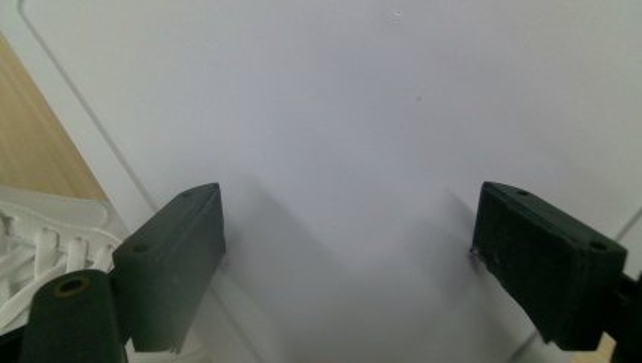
distance camera the point at (x=37, y=108)
Reply in plain English.

Around 31.5 cm.

Figure out whether the point at (x=35, y=185) or the point at (x=620, y=257) is nearer the camera. Reply in plain English.

The point at (x=620, y=257) is nearer the lens.

Work out how far the point at (x=87, y=170) is from the camera's viewpoint. Reply in plain English.

Roughly 29.3 cm from the viewpoint.

